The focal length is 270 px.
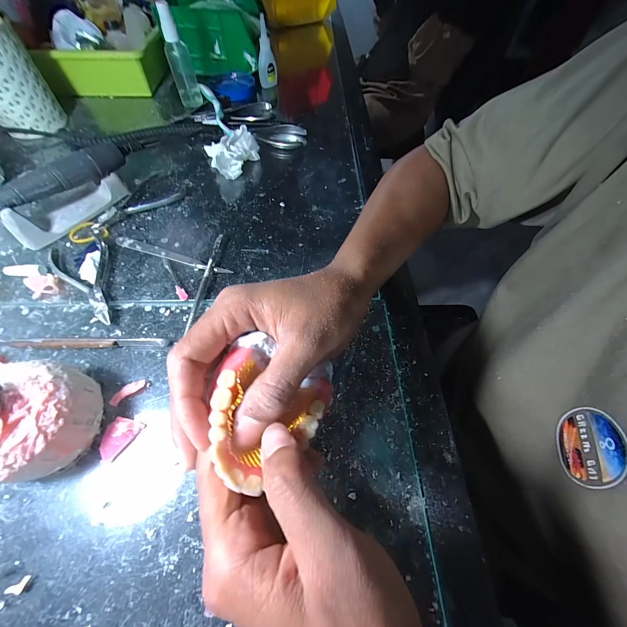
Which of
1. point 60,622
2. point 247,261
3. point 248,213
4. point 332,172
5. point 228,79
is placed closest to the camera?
point 60,622

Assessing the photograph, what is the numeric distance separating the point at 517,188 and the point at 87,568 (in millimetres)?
399

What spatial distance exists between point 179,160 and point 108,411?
0.337 meters

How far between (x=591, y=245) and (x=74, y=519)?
390mm

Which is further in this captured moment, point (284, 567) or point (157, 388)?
point (157, 388)

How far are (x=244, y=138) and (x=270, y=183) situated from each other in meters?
0.069

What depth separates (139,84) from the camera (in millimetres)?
446

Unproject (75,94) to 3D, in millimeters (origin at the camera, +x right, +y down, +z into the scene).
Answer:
(-406, -374, 454)

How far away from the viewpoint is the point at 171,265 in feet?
0.914

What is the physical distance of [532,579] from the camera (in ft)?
0.816

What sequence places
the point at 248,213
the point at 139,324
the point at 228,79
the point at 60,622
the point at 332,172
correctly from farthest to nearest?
1. the point at 228,79
2. the point at 332,172
3. the point at 248,213
4. the point at 139,324
5. the point at 60,622

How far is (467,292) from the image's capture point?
1225 mm

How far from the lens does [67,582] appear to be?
159mm

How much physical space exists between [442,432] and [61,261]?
39.9 cm

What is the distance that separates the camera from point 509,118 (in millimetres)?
207

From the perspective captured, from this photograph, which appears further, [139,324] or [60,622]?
[139,324]

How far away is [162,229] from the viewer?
0.308m

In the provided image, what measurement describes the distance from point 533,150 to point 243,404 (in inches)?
10.15

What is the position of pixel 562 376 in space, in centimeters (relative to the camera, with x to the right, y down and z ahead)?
(18.4, 4.6, 19.6)

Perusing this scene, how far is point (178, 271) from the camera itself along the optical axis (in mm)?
278

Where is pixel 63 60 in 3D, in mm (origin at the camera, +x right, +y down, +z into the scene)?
(-389, -392, 412)

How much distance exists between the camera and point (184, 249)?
29.1cm

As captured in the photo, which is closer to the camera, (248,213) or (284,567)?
(284,567)
